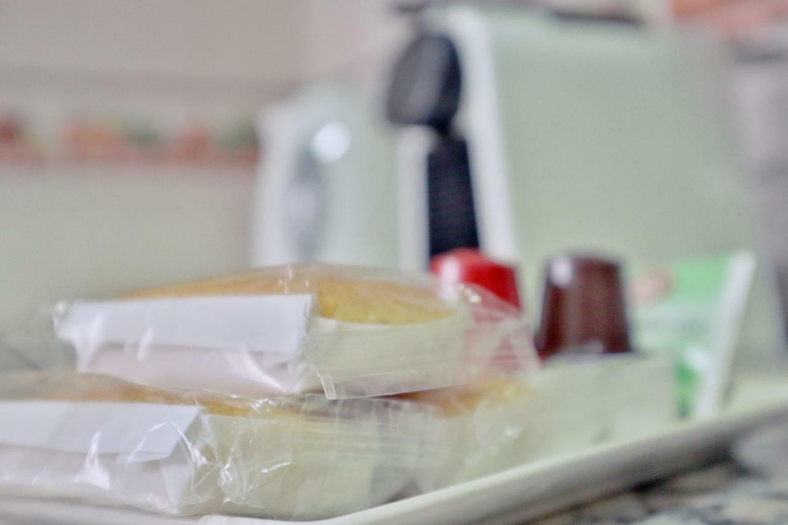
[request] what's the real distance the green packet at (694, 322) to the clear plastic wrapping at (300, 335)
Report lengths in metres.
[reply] Approx. 0.189 metres
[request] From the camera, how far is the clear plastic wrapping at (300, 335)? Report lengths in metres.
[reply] Approx. 0.282 metres
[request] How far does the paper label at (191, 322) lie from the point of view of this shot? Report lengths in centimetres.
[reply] Approx. 30.0 centimetres
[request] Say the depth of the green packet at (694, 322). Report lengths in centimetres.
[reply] Approx. 42.2 centimetres
